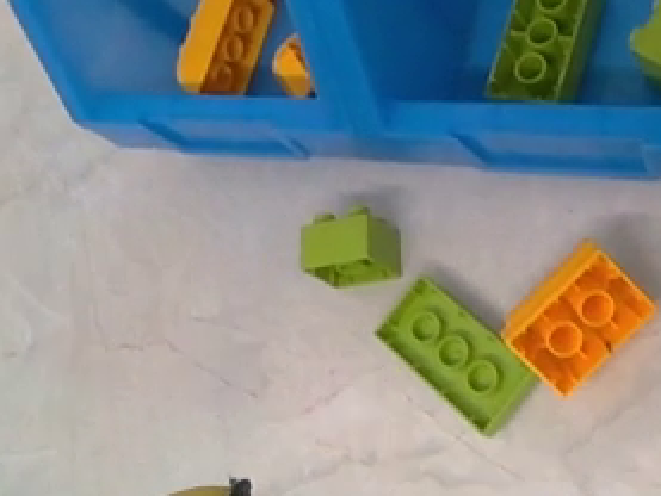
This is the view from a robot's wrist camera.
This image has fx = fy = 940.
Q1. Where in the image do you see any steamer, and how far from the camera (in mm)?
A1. This photo doesn't show any steamer.

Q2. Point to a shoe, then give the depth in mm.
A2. I'd need a view that shows the shoe, and this one doesn't.

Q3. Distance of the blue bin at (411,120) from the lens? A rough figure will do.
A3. Close to 352mm.

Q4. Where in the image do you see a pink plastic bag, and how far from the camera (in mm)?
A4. This photo doesn't show any pink plastic bag.

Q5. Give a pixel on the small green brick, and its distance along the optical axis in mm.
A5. (349,242), 379mm

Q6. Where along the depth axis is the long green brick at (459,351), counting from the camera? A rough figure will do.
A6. Depth: 367mm.

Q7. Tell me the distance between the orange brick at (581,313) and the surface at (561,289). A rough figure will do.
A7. Estimated: 12mm.

